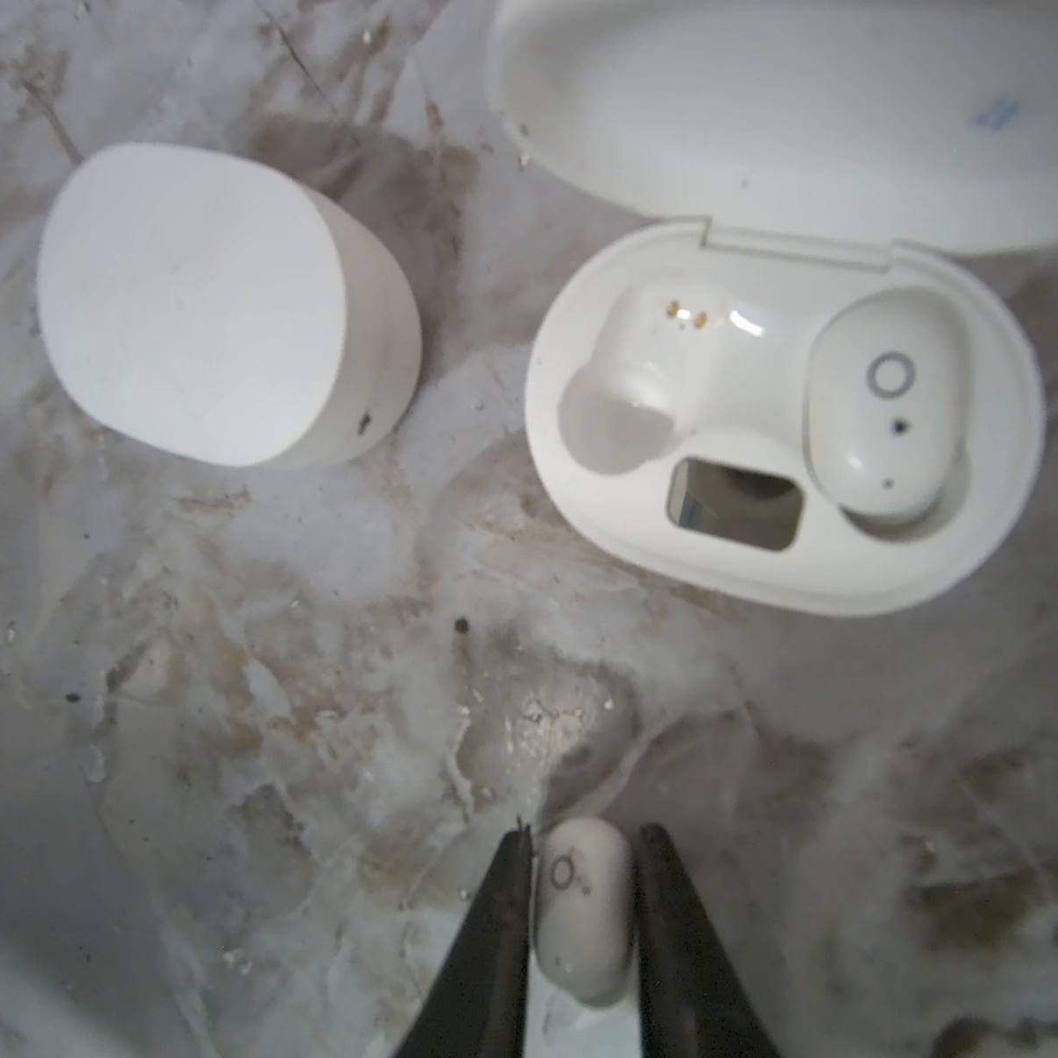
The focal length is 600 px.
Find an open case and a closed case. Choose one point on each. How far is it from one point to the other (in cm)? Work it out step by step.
Open case: pixel (777, 567), depth ≈ 7.1 cm
Closed case: pixel (210, 311), depth ≈ 8.4 cm
Gap across the image ≈ 8.3 cm
Depth gap = 8.4 − 7.1 = 1.3 cm
Straight-line distance = √(gap across the image² + depth gap²) = √(8.3² + 1.3²) = 8.4 cm
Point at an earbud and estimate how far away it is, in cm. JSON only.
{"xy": [582, 906], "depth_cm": 8.8}
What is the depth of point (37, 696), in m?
0.14
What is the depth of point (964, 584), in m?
0.08
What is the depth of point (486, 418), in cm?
10.0
